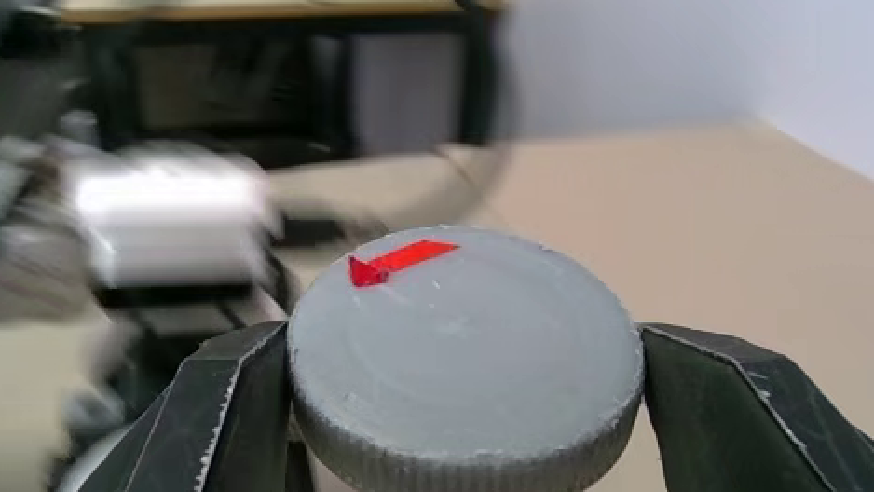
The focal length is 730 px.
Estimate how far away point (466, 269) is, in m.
0.112
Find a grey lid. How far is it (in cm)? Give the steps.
Pixel: (470, 386)
Edge pixels: (293, 372), (641, 372)
Apparent size = 641 - 293 = 348 px
Real size ≈ 4.4 cm
Distance from the camera = focal length × real size / apparent size = 730 × 4.4 / 348 = 9.2 cm
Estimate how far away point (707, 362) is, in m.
0.082
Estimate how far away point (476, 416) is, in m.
0.086
